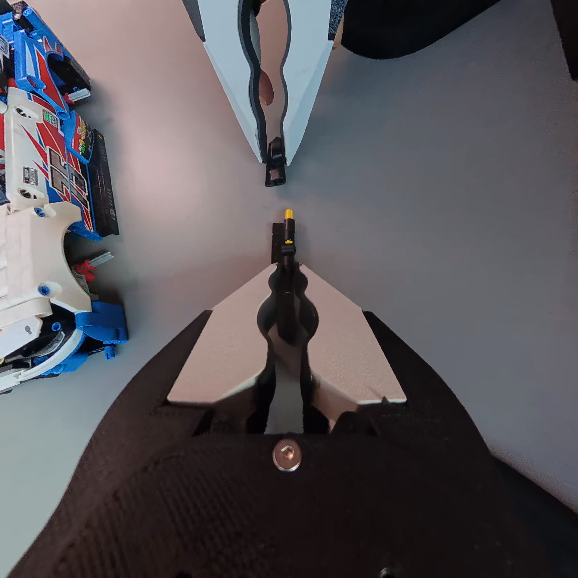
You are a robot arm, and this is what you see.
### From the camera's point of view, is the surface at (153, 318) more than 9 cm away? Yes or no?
yes

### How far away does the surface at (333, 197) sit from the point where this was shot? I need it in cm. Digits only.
16.8

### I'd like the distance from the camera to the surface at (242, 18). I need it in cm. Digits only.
11.7

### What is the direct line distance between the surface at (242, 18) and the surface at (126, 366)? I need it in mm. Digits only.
202

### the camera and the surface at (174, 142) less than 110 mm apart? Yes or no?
no

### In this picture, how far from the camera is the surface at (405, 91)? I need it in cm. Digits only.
18.2

